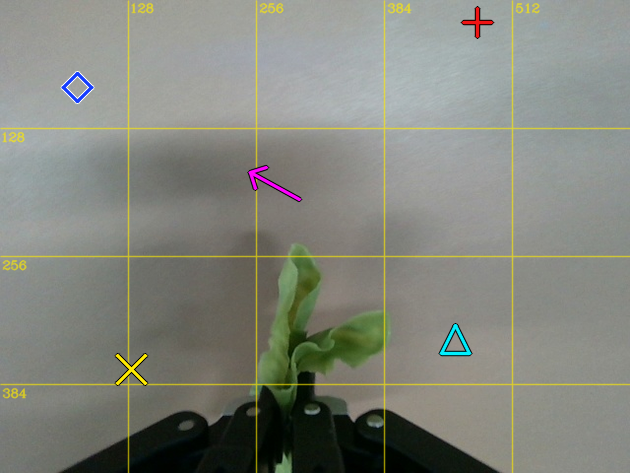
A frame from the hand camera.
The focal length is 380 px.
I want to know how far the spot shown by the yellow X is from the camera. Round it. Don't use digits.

twenty-one centimetres

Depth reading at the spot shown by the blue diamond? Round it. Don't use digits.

eighteen centimetres

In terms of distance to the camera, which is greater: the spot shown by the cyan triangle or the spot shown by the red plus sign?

the spot shown by the cyan triangle

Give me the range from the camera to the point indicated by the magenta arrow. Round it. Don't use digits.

nineteen centimetres

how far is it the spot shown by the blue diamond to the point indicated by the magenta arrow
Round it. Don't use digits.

nine centimetres

